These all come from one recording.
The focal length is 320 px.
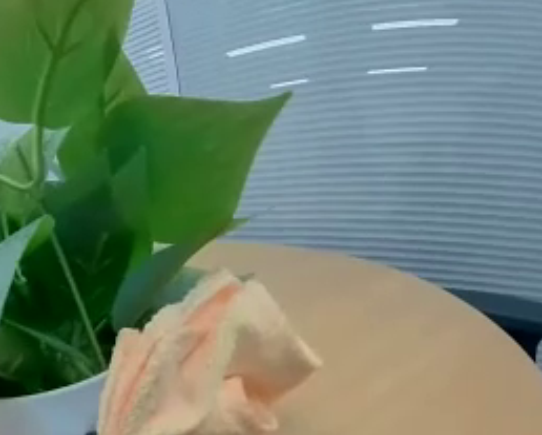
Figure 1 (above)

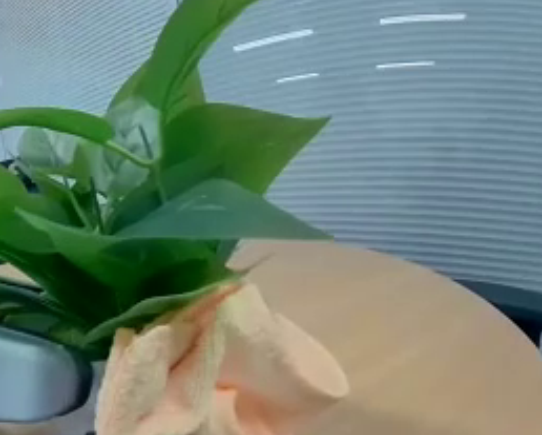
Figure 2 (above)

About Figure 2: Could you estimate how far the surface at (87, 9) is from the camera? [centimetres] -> 98.2
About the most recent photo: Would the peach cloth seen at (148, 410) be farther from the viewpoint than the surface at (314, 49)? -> No
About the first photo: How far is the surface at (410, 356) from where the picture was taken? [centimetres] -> 29.6
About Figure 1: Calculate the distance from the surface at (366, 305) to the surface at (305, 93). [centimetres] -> 61.5
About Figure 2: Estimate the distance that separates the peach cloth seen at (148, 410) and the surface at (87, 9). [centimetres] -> 137.5
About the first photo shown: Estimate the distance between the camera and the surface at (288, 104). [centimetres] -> 87.3
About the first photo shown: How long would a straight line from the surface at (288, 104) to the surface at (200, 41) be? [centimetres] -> 31.5
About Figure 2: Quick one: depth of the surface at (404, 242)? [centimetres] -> 87.3
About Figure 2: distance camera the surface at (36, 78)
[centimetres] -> 109.2
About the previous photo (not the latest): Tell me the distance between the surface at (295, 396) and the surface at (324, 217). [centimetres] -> 68.4
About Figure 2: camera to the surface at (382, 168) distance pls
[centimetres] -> 86.6
